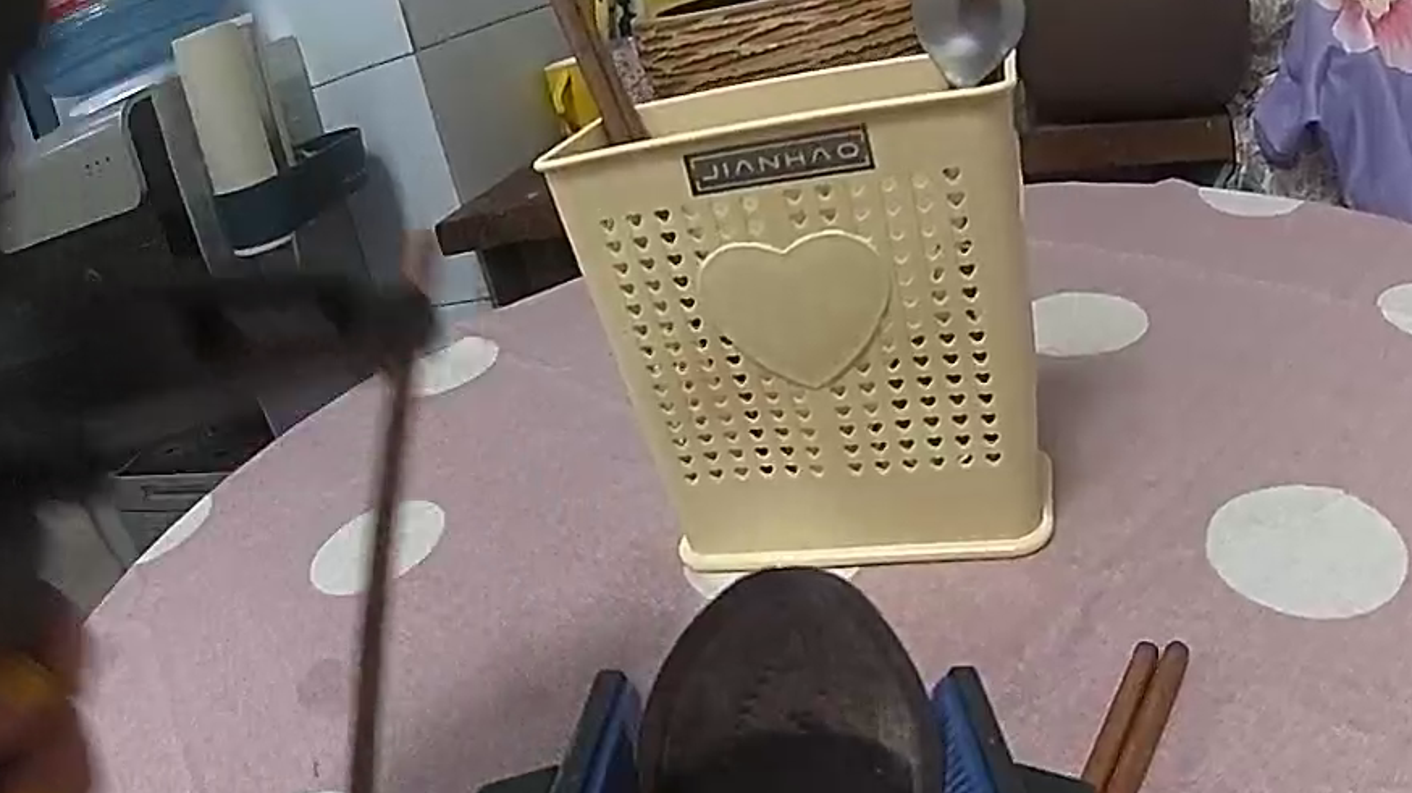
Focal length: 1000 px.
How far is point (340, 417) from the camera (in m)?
0.567
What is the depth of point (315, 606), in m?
0.389
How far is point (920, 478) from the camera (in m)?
0.318
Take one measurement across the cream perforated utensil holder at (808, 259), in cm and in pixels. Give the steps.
Physical size ≈ 13.1 cm
Opposite edges: (608, 336), (1029, 300)
Size in pixels = √((1029 − 608)² + (336 − 300)²) = 423 px
